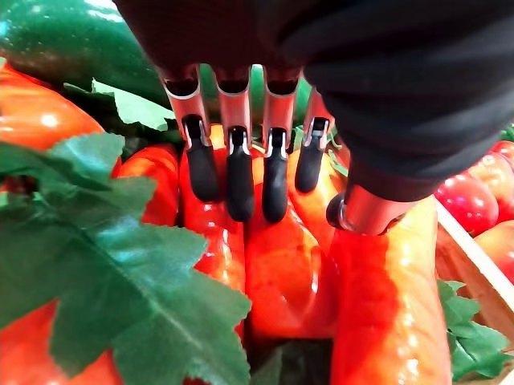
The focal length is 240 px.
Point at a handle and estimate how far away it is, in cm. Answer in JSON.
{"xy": [239, 176], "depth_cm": 11.5}
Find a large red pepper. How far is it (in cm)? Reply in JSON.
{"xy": [389, 341], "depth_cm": 8.0}
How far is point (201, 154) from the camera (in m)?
0.116
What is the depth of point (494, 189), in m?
0.207
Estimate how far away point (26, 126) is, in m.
0.086
